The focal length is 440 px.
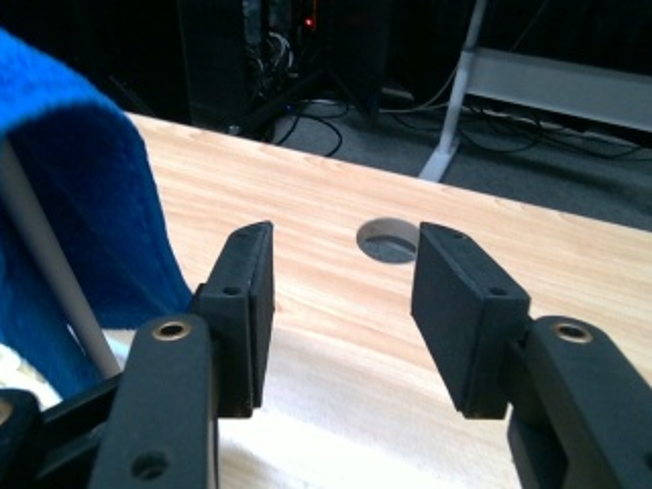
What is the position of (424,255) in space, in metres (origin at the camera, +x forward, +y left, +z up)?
(0.101, -0.022, -0.003)

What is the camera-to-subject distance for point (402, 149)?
1.669m

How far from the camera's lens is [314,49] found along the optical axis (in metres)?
1.875

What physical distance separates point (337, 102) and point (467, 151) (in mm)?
622

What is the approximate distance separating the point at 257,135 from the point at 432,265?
66.01 inches

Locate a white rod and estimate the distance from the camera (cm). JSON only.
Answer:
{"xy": [51, 265], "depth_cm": 11.8}

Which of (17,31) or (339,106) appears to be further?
(339,106)

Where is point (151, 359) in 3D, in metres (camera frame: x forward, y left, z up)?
(0.062, 0.025, -0.016)

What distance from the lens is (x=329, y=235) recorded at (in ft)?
1.054

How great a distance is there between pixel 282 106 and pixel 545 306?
62.60 inches

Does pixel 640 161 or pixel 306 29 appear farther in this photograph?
pixel 306 29

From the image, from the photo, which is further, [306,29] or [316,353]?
[306,29]

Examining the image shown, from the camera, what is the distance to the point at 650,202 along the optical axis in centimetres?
145.9

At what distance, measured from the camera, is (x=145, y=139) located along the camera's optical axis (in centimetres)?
42.0

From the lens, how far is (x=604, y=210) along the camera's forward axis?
1420mm

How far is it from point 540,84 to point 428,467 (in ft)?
4.713

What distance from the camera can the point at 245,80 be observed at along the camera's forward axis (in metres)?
1.495

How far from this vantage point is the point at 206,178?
1.223 feet
